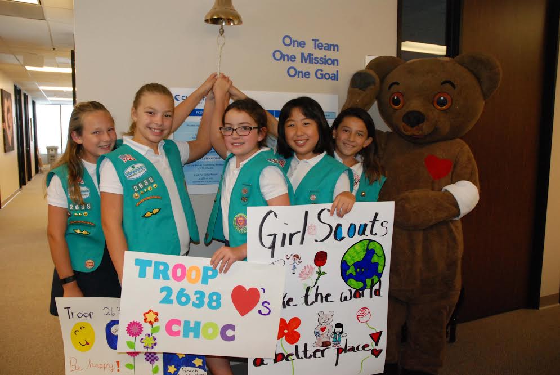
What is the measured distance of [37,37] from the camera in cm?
553

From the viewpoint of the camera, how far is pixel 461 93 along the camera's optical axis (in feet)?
6.62

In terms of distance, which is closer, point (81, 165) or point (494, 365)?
point (81, 165)

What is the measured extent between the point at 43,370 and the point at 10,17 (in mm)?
4072

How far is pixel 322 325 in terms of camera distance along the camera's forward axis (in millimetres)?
1612

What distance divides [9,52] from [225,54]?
613 centimetres

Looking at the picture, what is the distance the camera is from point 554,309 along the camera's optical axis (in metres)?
3.22

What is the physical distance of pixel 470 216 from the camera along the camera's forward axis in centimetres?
291

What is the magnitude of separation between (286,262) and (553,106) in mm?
2655

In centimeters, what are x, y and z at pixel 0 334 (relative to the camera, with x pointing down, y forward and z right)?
(104, 282, -197)

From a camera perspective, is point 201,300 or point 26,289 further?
point 26,289

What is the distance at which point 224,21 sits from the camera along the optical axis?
1990 millimetres

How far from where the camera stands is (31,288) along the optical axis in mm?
3651

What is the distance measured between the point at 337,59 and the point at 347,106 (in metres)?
0.42

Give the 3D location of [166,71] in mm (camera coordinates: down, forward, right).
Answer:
(-592, 2052, -579)

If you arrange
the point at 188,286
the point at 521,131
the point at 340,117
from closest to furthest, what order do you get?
the point at 188,286
the point at 340,117
the point at 521,131

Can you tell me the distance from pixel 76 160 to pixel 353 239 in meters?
1.20

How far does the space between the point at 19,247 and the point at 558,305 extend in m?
5.71

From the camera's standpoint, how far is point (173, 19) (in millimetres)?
2034

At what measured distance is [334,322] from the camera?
163cm

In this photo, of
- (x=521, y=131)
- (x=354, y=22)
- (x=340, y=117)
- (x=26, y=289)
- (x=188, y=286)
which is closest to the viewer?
(x=188, y=286)

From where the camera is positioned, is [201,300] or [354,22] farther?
[354,22]

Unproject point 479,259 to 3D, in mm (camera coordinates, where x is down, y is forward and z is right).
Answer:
(536, 2991, 1491)
